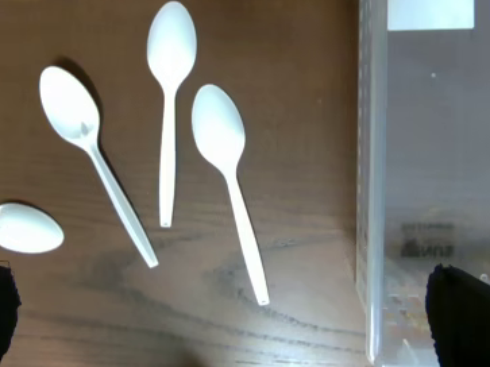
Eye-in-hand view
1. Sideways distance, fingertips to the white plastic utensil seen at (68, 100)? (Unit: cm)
11.0 cm left, approximately.
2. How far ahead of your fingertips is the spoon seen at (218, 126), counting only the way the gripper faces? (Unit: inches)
Still 8.8 in.
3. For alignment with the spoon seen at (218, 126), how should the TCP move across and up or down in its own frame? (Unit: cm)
You'd move 0.1 cm right and 6.5 cm down.
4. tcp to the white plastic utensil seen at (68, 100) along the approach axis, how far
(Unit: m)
About 0.232 m, forward only.
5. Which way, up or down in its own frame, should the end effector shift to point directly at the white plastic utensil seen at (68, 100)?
Move down.
